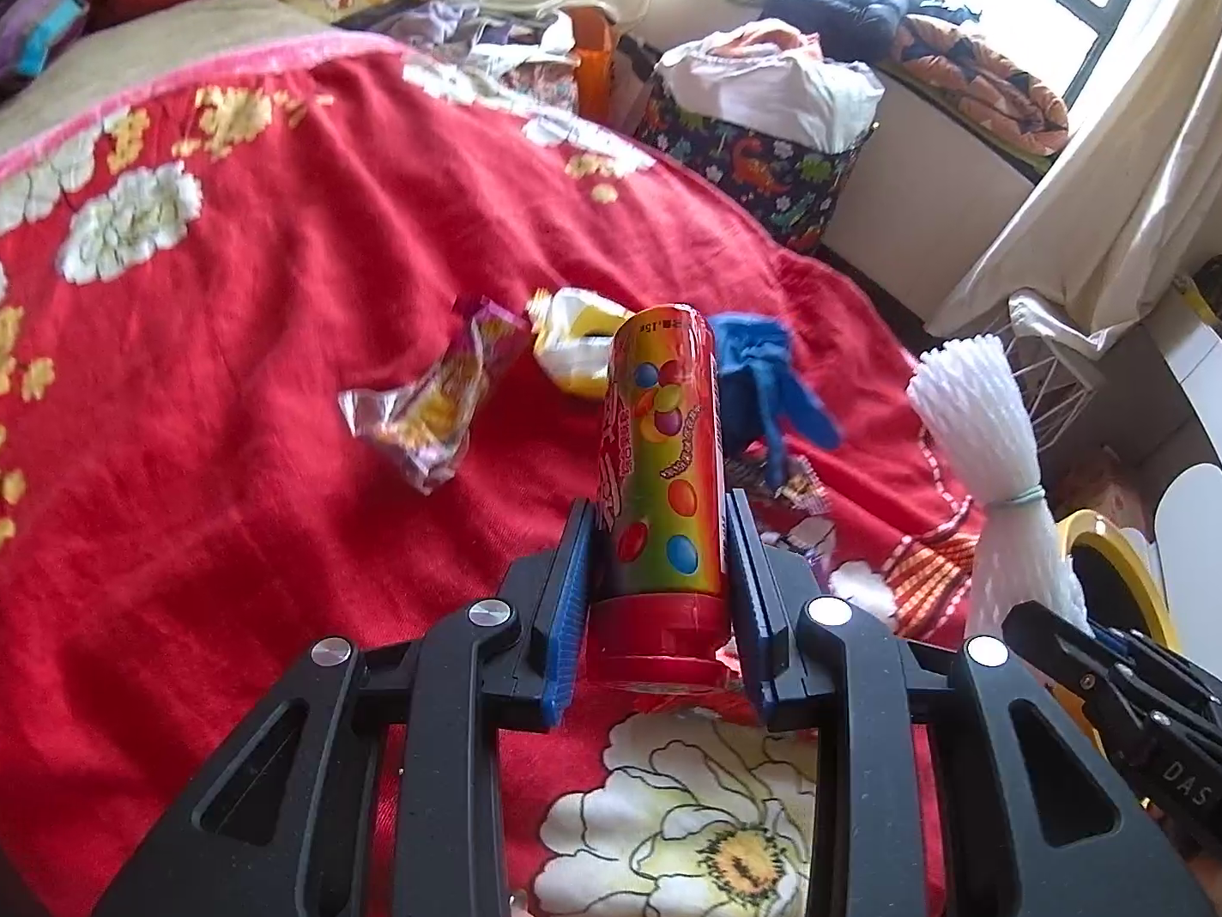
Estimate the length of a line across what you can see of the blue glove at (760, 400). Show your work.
Real size ≈ 6.2 cm
Endpoints: (718, 314), (786, 452)
Size in the image = sqrt((786 - 718)^2 + (452 - 314)^2) = 154 px
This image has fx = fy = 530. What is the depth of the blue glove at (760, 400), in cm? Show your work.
Depth = focal length * real size / size in the image = 530 * 6.2 / 154 = 21.3 cm
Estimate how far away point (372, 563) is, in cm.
13.1
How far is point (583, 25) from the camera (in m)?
1.20
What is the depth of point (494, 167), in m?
0.31
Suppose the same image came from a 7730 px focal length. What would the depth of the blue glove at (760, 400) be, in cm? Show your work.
Depth = focal length * real size / size in the image = 7730 * 6.2 / 154 = 311.2 cm
